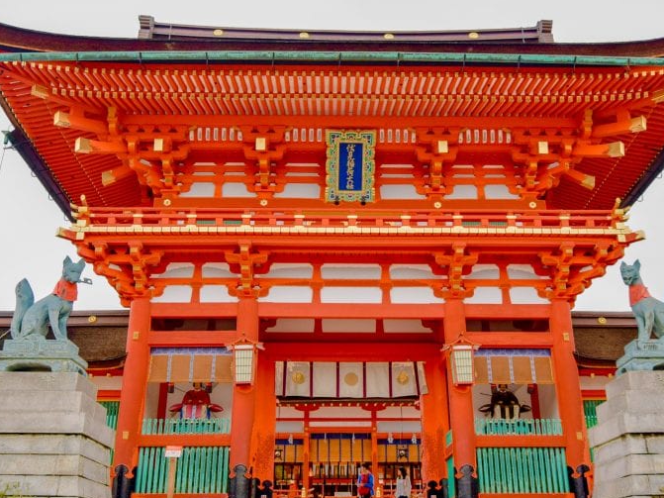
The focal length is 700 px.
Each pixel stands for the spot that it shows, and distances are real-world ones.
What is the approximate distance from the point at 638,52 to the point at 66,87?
35.1ft

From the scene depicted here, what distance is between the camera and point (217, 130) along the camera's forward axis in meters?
14.5

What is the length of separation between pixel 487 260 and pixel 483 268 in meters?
0.19

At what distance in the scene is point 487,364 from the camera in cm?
1347

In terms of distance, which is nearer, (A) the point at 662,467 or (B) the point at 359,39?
(A) the point at 662,467

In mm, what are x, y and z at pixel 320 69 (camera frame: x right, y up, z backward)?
(-218, 3312, -12880)

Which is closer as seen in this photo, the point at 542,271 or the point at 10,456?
the point at 10,456

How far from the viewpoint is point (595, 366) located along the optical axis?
575 inches

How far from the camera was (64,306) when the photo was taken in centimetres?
1045

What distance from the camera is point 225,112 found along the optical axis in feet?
46.0

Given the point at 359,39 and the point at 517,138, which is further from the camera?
the point at 359,39

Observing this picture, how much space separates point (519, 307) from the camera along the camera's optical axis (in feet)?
45.5

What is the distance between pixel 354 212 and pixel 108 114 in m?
5.27

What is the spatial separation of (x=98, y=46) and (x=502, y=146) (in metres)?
8.17

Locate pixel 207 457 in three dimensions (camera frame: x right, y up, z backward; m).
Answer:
(-2.26, -3.78, -12.64)

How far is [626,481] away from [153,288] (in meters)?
9.16

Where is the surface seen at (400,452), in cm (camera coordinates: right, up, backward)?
(180, -536, -1829)

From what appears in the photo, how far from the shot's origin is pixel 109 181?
1488 cm

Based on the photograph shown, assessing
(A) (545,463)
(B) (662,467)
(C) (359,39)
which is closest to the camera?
(B) (662,467)

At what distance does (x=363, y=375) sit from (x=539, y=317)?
14.6ft

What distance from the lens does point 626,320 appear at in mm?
17171

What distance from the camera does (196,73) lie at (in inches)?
509

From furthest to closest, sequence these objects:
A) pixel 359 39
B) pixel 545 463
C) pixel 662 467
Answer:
pixel 359 39 > pixel 545 463 > pixel 662 467
